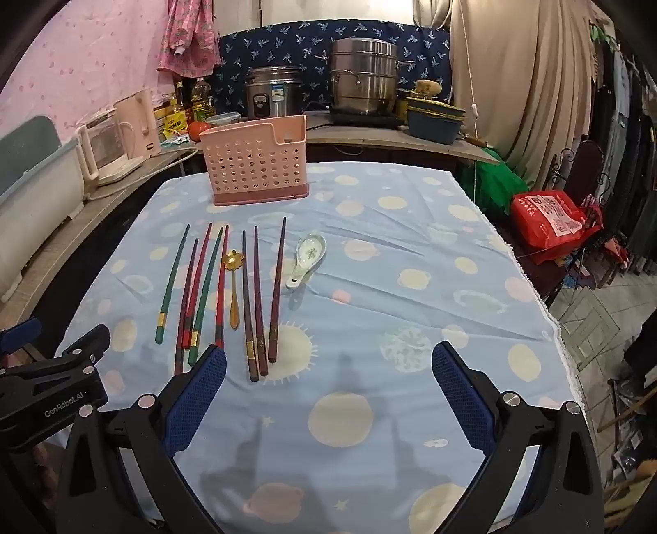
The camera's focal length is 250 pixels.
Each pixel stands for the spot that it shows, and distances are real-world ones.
Input: Give me the direct distance from pixel (298, 162) to pixel (378, 164). Tell me briefly.
Output: About 0.267 m.
Input: Pixel (453, 265) is how far from pixel (351, 485)? Tell me briefly.
Output: Straight line: 0.284 m.
Input: I'm wondering how far pixel (239, 397) is from pixel (446, 83). Tell me briefly.
Output: About 1.375 m apart.
Input: So how far away from us is pixel (446, 83) in this picture? Tell me briefly.
Output: Pixel (446, 83) sits about 0.855 m away.
